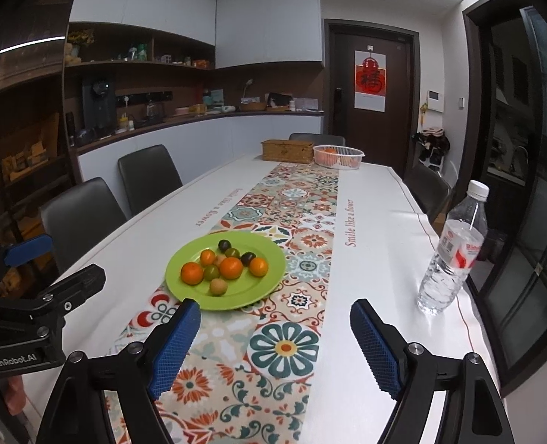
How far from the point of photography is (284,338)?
11.06 inches

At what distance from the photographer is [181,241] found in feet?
1.647

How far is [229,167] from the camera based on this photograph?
105.4 centimetres

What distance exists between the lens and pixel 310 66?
180.0cm

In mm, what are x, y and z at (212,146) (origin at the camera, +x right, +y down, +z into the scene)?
(-515, -643, 1823)

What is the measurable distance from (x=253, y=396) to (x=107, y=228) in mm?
919

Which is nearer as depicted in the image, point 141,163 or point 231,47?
point 141,163

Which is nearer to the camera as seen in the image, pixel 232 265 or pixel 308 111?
pixel 232 265

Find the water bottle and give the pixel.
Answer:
(451, 256)

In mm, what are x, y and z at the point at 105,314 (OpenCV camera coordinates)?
(-293, 154, 296)

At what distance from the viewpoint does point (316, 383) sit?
0.722ft

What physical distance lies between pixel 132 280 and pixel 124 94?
1605mm

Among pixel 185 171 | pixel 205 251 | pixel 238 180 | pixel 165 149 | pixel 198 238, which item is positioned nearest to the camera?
pixel 205 251

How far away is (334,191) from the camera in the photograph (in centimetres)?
76.8

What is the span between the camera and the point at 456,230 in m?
0.235

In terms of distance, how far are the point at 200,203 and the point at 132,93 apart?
1406mm

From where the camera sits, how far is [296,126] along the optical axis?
6.341 ft

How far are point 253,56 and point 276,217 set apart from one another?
73.30 inches
